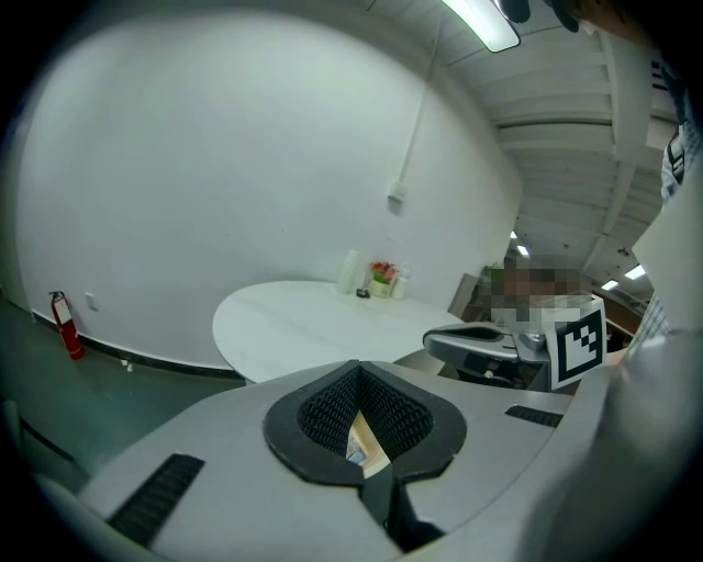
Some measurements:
The real-world distance between pixel (445, 423) and pixel (250, 165) is approximately 84.4 centimetres.
From where the picture was taken, pixel (250, 255) is about 66.2 centimetres away.
The Euclidean distance from pixel (250, 255) to pixel (325, 210) measures 39.2 centimetres.
The 3D distance between pixel (353, 386) and pixel (237, 154) comes to 84.3 centimetres.
